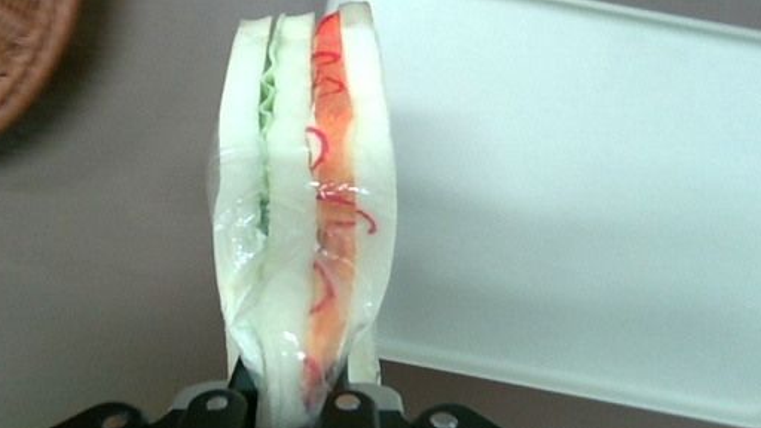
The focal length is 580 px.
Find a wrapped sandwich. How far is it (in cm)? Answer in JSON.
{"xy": [305, 231], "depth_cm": 13.9}
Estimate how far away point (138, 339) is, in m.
0.43
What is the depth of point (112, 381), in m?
0.44
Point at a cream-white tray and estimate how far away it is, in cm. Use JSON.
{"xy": [590, 210], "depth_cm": 38.9}
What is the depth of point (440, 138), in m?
0.39
